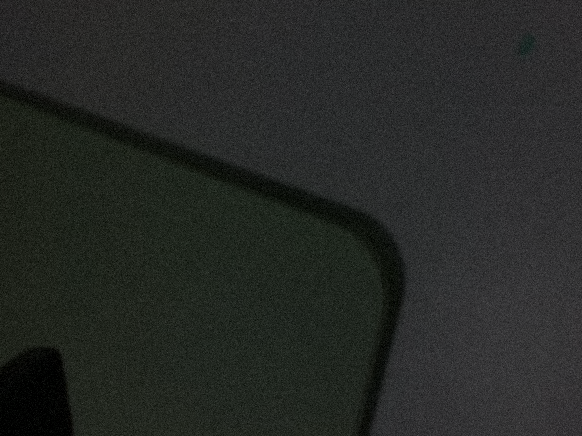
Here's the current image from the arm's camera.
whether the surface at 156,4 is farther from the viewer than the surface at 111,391 No
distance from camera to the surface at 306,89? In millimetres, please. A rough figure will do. The surface at 306,89 sits about 391 millimeters away.
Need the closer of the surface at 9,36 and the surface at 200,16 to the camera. Should be the surface at 200,16.
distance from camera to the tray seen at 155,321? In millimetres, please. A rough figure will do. Somewhere near 492 millimeters.
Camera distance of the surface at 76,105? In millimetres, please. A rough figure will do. That's 518 millimeters.
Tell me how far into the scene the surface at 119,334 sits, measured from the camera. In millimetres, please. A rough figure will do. Around 517 millimeters.
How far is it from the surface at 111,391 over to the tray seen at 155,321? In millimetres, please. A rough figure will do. Approximately 80 millimeters.
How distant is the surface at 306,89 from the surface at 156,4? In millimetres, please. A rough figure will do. Roughly 131 millimeters in a straight line.
